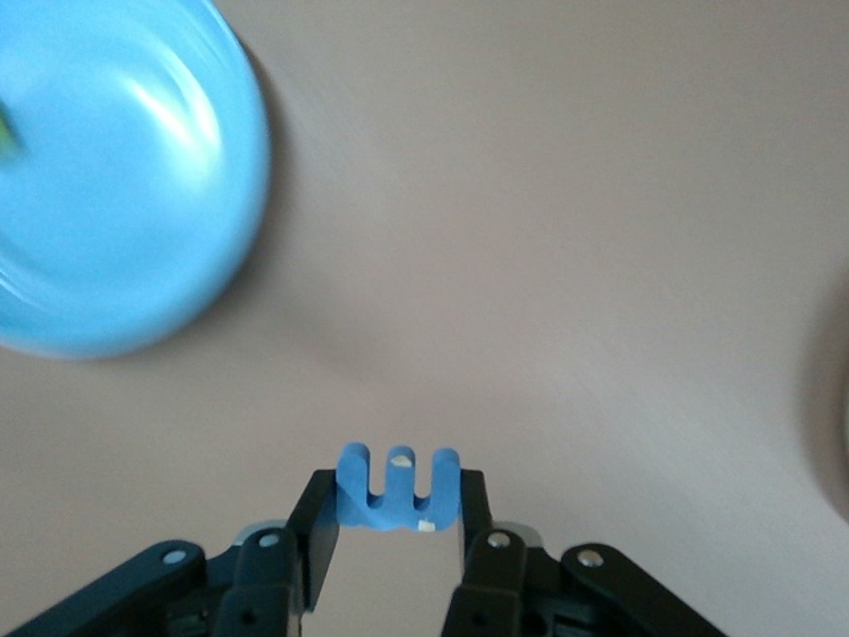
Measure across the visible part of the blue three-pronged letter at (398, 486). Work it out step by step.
True span ≈ 2.3 cm
Opposite edges: (397, 529), (399, 445)
Span in pixels = √((399 − 397)² + (529 − 445)²) = 84 px
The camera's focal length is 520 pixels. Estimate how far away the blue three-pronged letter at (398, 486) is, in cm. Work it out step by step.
Distance from the camera = focal length × true span ÷ span in pixels = 520 × 2.3 ÷ 84 = 14.2 cm
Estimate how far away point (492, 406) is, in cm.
27.1
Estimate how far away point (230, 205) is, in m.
0.243
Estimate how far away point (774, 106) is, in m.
0.261
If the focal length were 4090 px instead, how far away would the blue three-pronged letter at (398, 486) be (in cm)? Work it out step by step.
Distance from the camera = focal length × true span ÷ span in pixels = 4090 × 2.3 ÷ 84 = 112.0 cm
